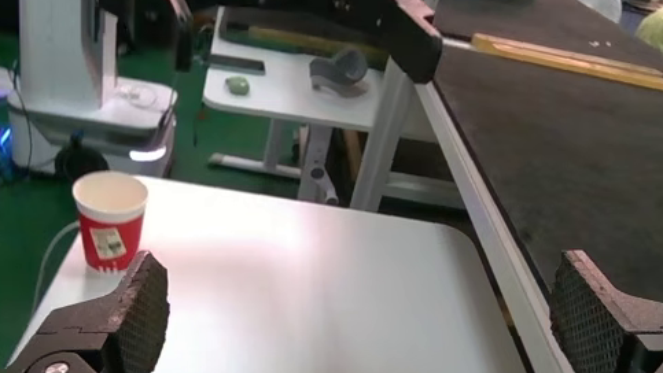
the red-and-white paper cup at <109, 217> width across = 74mm
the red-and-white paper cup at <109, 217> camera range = 704mm
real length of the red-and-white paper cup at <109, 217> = 127mm
